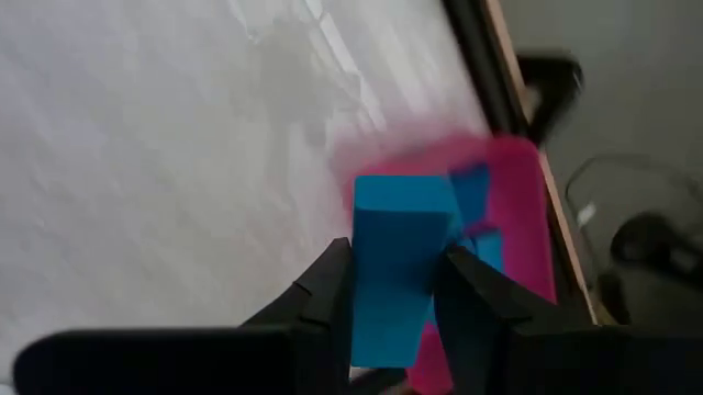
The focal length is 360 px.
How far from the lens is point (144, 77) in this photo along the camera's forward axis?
0.23 metres

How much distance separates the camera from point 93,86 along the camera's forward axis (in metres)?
0.23

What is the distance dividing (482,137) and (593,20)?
1026mm

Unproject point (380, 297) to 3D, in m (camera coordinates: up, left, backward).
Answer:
(-0.029, -0.008, -0.103)

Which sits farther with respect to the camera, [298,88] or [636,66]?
[636,66]

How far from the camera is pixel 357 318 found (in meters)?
0.11

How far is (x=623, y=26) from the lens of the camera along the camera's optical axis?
1.03 metres

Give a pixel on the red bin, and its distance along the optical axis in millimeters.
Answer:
(514, 219), 277 millimeters

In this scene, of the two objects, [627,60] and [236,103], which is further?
[627,60]

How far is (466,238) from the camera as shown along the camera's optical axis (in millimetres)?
291

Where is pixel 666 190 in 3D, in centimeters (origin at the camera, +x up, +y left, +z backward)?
(3.1, -113.5, -127.7)

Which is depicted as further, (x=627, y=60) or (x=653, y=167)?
(x=653, y=167)

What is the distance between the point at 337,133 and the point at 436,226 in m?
0.20

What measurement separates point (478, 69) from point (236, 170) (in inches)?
7.68

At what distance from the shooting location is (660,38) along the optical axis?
1066mm

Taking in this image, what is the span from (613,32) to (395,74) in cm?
112.6

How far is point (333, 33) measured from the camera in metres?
0.25

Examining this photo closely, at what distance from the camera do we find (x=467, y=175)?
269 millimetres
